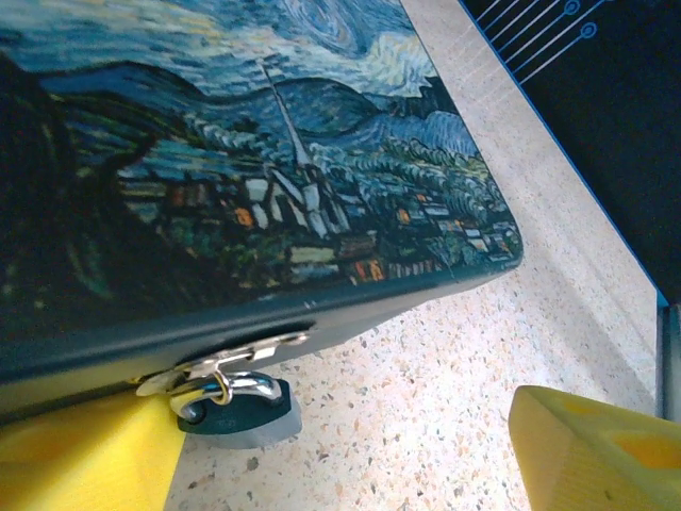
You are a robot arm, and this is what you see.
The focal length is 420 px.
distance camera to the padlock at [235, 409] - 8.9 centimetres
depth excess of point [378, 424] over point [272, 210] - 8.8 centimetres
nearer of the desk at [426, 394] and point [267, 62] - point [267, 62]
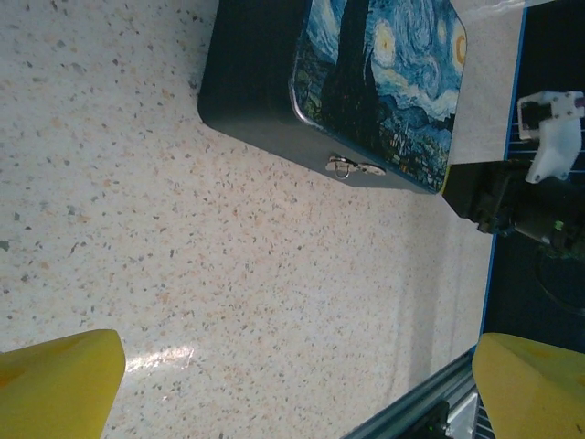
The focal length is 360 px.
distance camera to the small metal latch at [352, 166] - 21.7 centimetres
depth excess of point [256, 214] over point [118, 123] - 6.8 centimetres
nearer of point [393, 154] and point [110, 282] - point [110, 282]
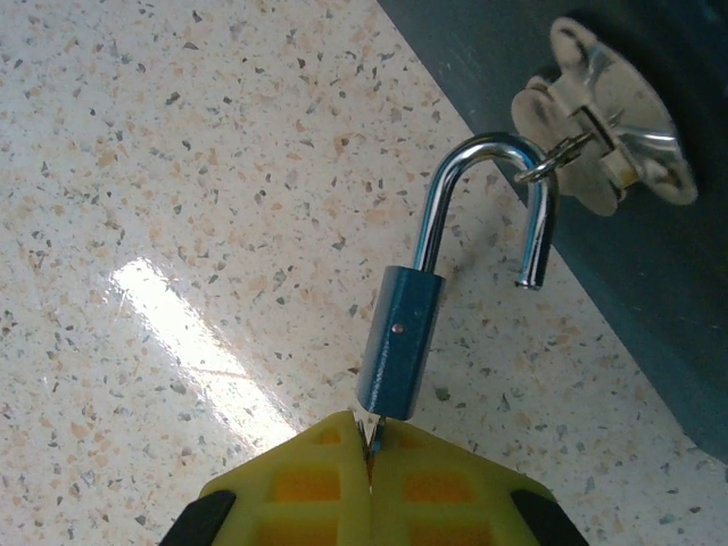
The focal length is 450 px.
distance camera to point [381, 247] - 11.2 centimetres
nearer of the padlock at [398, 341] and point [676, 476] - the padlock at [398, 341]
